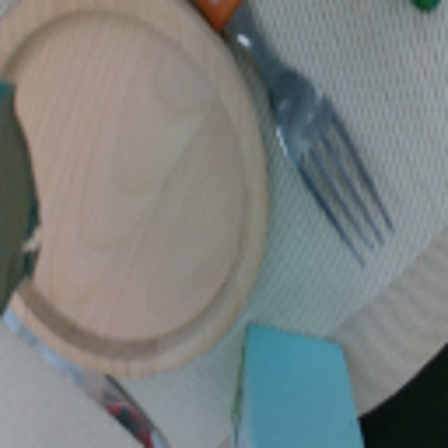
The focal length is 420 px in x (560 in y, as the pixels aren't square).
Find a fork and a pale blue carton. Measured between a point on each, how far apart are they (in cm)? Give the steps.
Fork: at (316, 141), depth ~ 16.7 cm
Pale blue carton: at (295, 390), depth ~ 18.0 cm
Gap in the image plane ~ 7.7 cm
Depth gap = 18.0 - 16.7 = 1.3 cm
Distance = sqrt(gap in the image plane**2 + depth gap**2) = sqrt(7.7**2 + 1.3**2) = 7.8 cm
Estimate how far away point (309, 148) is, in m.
0.17
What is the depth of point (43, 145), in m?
0.17
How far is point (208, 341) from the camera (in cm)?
18.5
